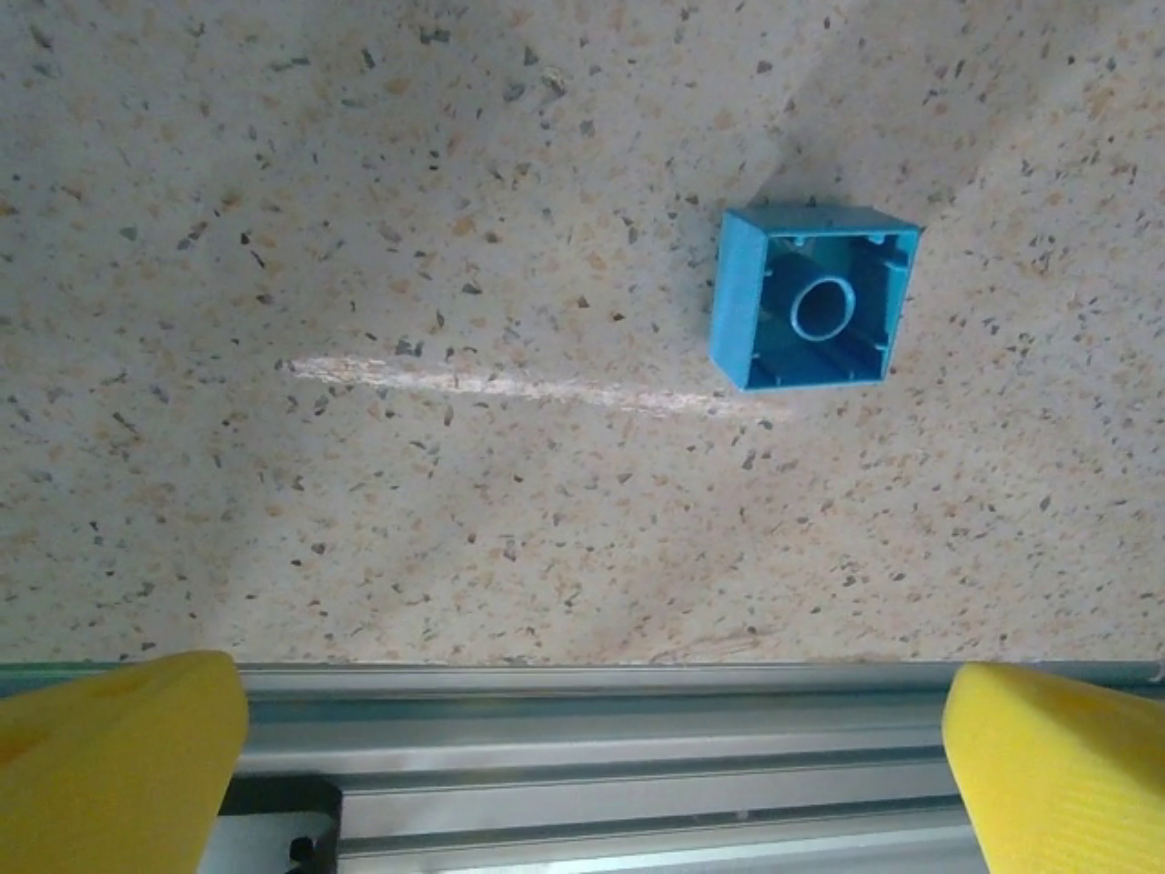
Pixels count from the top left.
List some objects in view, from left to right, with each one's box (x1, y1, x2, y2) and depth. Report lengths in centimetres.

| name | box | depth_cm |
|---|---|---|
| silver aluminum rail | [238, 665, 985, 874] | 24.7 |
| blue plastic toy block | [712, 206, 921, 391] | 13.8 |

